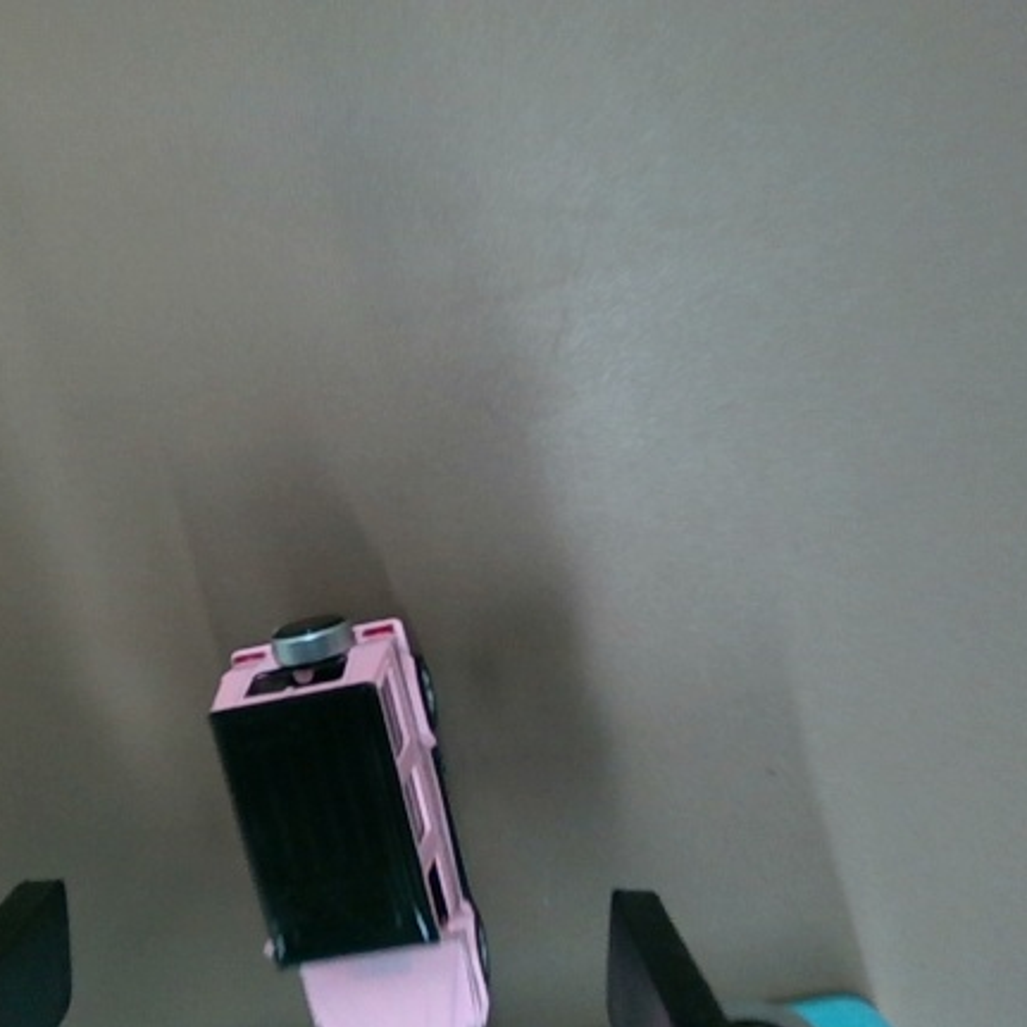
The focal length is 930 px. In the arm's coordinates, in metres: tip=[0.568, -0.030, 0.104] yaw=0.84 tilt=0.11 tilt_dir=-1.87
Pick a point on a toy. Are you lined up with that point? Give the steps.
Toy: pixel (320, 708)
Going straight down, the gripper lands at: (377, 809)
Gap right in the image ≈ -0.012 m
Gap up in the image ≈ 0.024 m
Image right, in the arm's axes = (cos(yaw), sin(yaw)) = (cos(0.84), sin(0.84)) = (0.667, 0.745)
Image up, in the arm's axes = (-sin(yaw), cos(yaw)) = (-0.745, 0.667)
Move = gap right · image right + gap up · image up = -0.012 · (0.667, 0.745) + 0.024 · (-0.745, 0.667) = (-0.026, 0.007) m
Goal = tip + move = (0.568, -0.030) + (-0.026, 0.007) = (0.542, -0.023) m
Distance to move = √((-0.026)² + 0.007²) = 0.027 m
Lined up (within 0.02 m)? 0.027 ≥ 0.02, so no
